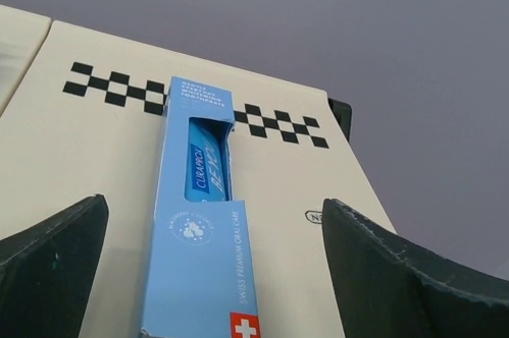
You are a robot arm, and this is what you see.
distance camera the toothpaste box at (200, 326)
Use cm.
Approx. 11.4 cm
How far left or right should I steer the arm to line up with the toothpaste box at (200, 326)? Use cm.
0.2 cm left
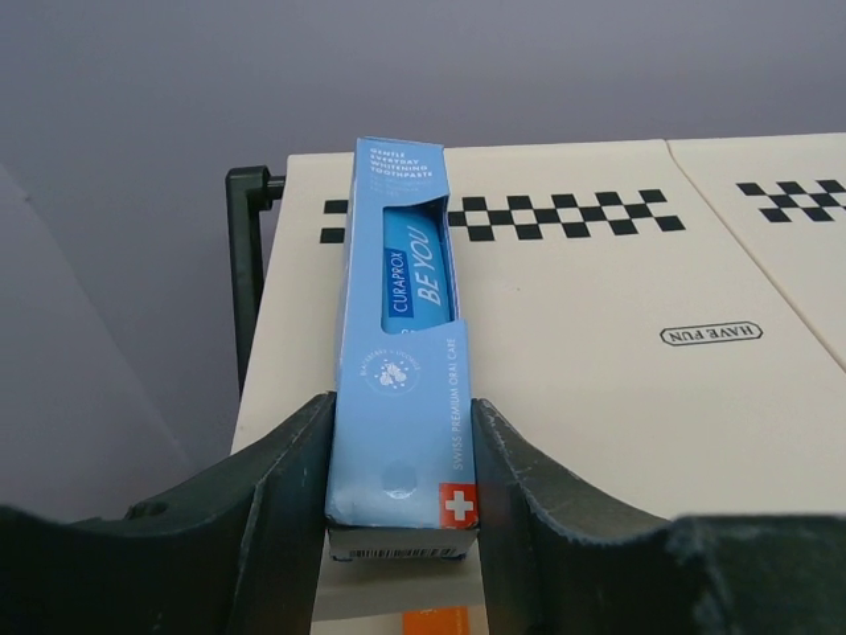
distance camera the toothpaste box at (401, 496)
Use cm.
Approx. 12.5 cm
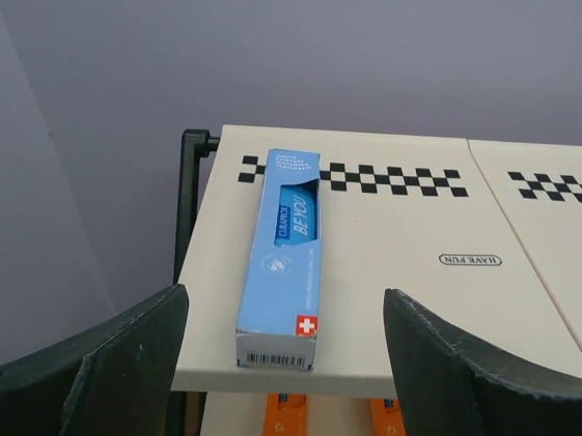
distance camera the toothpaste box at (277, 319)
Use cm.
Approx. 18.4 cm
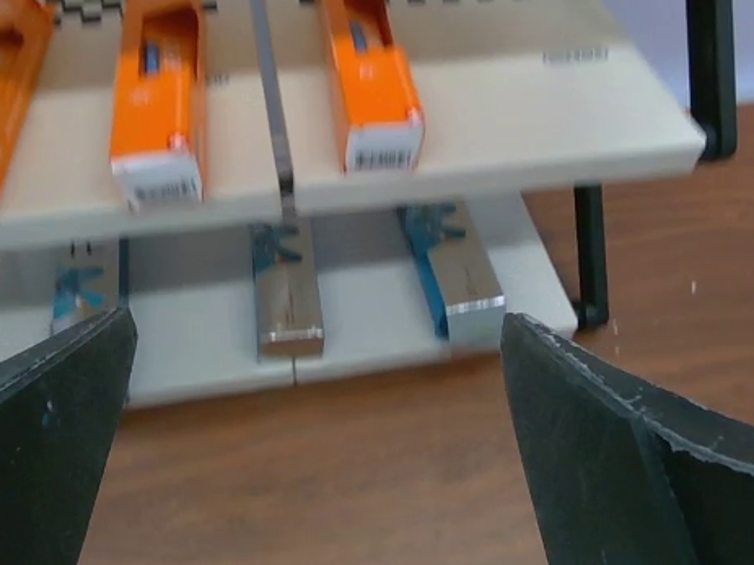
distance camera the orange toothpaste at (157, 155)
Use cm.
Approx. 27.5 cm
